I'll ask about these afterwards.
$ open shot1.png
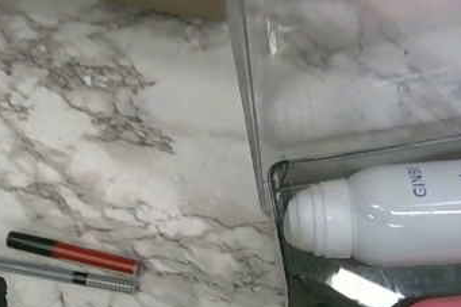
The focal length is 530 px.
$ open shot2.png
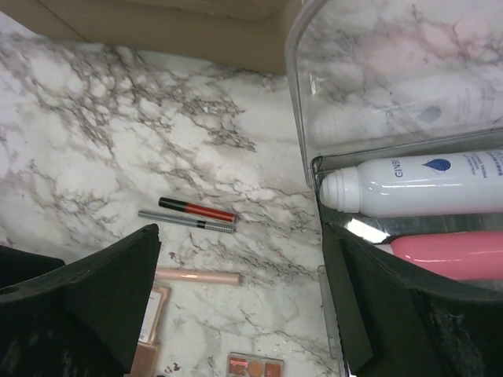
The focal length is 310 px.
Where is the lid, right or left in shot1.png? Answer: Right
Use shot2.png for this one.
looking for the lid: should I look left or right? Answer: Right
